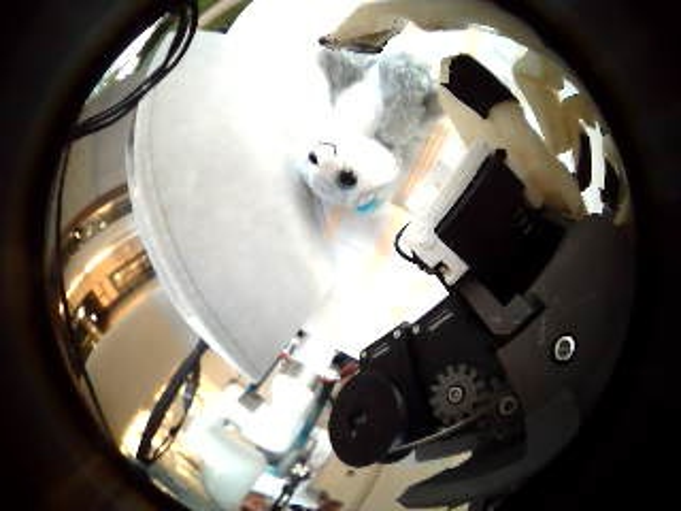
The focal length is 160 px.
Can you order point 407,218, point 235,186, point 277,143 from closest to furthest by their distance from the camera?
point 235,186
point 277,143
point 407,218

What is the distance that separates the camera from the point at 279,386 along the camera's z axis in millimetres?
260

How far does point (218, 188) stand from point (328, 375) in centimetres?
80.6

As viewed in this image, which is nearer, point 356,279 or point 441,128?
point 441,128

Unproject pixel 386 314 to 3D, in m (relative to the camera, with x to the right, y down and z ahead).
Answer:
(0.068, 0.091, 0.221)

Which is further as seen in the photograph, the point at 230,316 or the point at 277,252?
the point at 277,252

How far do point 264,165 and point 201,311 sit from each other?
0.114m

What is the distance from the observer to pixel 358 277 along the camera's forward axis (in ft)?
0.692

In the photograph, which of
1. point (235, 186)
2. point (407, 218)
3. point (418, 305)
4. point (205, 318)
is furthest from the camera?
point (418, 305)

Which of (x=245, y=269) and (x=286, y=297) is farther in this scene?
(x=286, y=297)

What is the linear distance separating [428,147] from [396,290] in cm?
16.3

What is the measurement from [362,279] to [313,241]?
83 mm

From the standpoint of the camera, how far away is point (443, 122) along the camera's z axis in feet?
0.331

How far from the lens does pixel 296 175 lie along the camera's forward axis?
5.91 inches

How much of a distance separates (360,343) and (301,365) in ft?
0.474

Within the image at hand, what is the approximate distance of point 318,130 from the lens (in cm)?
14.5

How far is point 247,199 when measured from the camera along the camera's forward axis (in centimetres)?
10.2

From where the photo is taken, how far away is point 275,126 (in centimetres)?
12.1

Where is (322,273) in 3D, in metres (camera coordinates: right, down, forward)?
(-0.020, 0.027, 0.191)

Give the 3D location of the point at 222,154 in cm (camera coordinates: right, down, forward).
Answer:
(-7.7, -6.3, 8.1)

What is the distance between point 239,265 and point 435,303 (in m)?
0.215

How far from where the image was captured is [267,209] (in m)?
0.119

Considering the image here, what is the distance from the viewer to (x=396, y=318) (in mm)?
217
